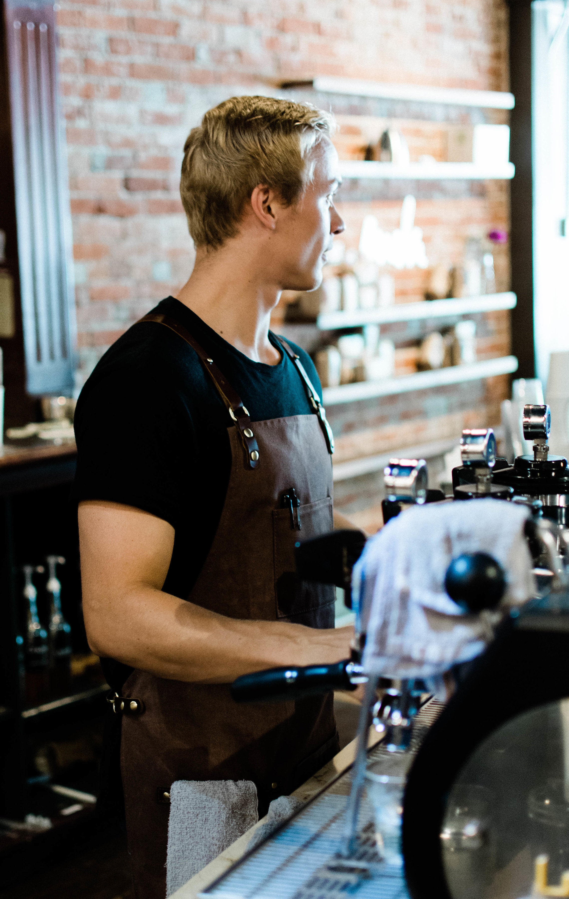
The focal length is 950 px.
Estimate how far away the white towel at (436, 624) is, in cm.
75.8
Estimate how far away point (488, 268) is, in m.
5.203
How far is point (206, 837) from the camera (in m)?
1.332
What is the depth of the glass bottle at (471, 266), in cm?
504.7
